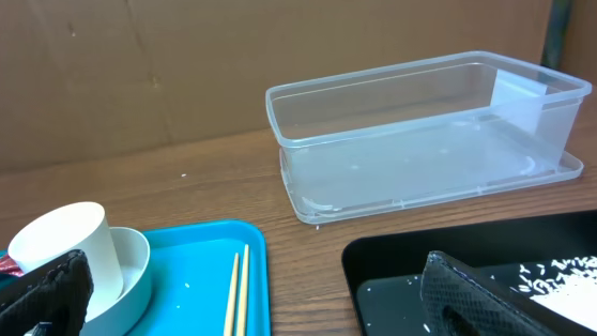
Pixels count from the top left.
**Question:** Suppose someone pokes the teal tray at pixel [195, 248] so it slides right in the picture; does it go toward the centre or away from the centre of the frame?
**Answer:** Toward the centre

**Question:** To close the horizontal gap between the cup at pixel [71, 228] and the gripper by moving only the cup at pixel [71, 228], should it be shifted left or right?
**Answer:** Right

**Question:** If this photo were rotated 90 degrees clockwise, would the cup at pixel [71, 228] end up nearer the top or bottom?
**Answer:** Top

